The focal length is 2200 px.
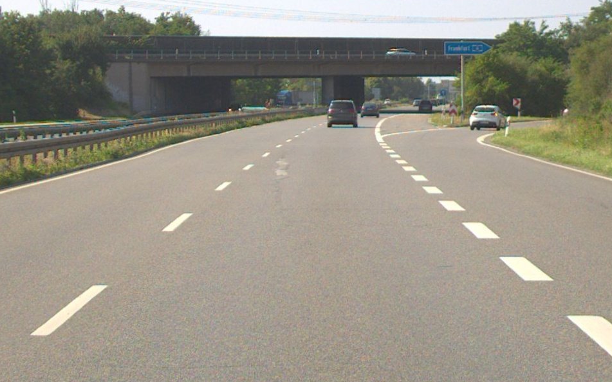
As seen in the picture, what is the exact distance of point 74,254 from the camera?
21.3 meters

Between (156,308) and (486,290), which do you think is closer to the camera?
(156,308)

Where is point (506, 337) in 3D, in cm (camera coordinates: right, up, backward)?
(129, -94, -1416)

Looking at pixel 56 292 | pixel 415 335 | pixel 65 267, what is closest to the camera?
pixel 415 335

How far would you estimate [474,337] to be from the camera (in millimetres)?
14203

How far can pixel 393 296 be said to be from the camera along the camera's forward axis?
17.2 metres

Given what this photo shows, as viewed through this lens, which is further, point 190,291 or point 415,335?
point 190,291

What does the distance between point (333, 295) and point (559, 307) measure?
77.2 inches

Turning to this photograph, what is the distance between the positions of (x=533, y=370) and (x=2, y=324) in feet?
13.1

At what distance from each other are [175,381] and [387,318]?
374 cm

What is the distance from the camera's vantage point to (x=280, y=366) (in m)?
12.7

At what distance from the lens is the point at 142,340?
1391 cm

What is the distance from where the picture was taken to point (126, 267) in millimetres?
19607

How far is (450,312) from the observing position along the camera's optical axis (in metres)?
16.0

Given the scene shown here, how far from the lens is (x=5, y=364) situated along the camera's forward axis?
12481 millimetres

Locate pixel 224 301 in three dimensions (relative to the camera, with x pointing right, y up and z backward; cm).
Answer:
(-62, -83, -1671)

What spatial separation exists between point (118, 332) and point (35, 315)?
47.2 inches

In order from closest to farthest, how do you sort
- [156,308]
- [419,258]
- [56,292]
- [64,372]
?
[64,372], [156,308], [56,292], [419,258]

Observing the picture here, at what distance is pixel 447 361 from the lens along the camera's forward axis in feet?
42.3

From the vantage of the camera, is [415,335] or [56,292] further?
[56,292]

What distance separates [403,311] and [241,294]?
1810 mm

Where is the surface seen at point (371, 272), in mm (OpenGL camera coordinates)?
(585, -722, -19590)

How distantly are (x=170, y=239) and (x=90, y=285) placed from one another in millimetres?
5880
